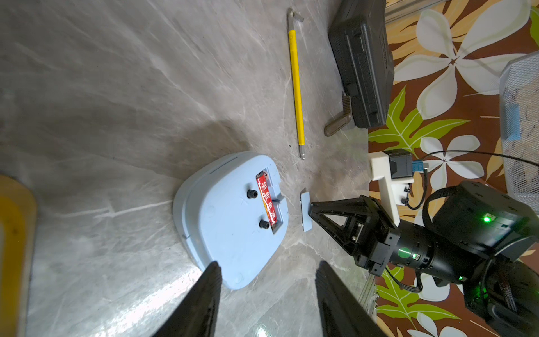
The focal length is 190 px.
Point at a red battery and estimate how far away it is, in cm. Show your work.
Position in the image: (261, 179)
Endpoints: (259, 173), (274, 225)
Apparent span = sqrt((274 - 259)^2 + (225 - 173)^2) = 54 px
Physical span ≈ 4.9 cm
Depth = focal length * physical span / apparent span = 190 * 4.9 / 54 = 17.2 cm
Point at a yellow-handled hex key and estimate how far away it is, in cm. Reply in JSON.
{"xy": [292, 15], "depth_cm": 24.6}
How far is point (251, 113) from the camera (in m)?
0.204
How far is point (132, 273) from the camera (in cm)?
12.6
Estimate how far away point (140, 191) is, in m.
0.128
